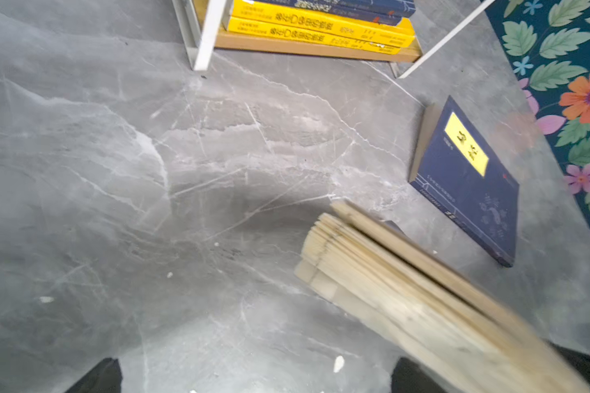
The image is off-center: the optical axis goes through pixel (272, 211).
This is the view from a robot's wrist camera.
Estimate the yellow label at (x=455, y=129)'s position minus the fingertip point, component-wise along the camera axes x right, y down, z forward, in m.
(0.259, -0.157, 0.265)
